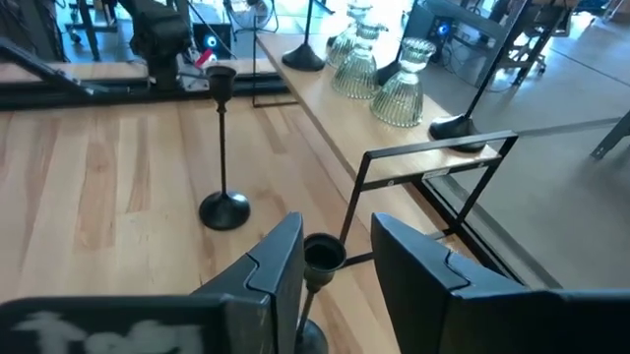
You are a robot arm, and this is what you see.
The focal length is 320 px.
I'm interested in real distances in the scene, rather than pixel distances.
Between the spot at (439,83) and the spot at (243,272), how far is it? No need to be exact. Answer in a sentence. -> It comes to 337 cm.
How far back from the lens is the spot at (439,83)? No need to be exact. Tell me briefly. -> 307 cm or so.
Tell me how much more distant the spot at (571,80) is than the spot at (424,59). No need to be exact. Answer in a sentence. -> The spot at (571,80) is farther by 328 cm.
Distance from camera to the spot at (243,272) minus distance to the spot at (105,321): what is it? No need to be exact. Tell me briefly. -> 3 cm more distance.
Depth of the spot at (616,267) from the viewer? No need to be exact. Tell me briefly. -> Depth: 163 cm.
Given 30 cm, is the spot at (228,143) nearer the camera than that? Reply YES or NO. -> NO
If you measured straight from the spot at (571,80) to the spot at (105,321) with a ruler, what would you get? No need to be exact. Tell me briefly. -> Straight line: 483 cm.
